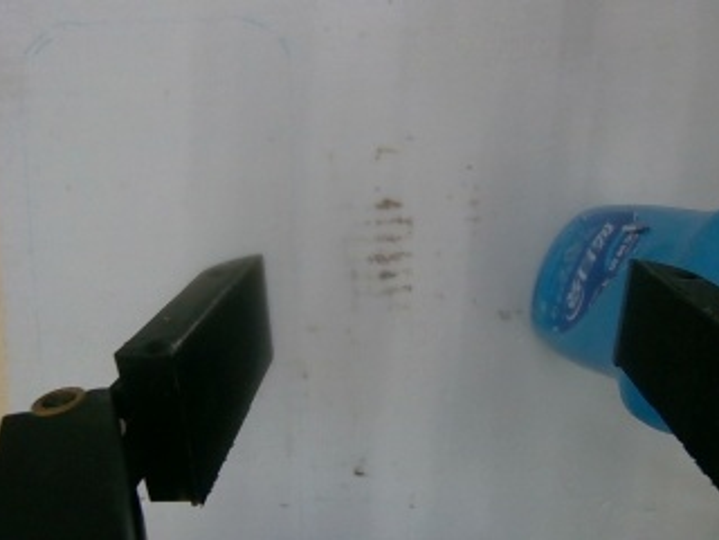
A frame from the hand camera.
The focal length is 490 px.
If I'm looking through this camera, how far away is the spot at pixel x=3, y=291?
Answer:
Depth: 0.347 m.
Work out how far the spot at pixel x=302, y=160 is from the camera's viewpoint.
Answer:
The camera is 0.316 m from the spot at pixel x=302, y=160.
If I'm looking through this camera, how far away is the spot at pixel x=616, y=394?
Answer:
0.305 m.
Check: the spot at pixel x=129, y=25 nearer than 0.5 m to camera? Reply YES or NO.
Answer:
YES.
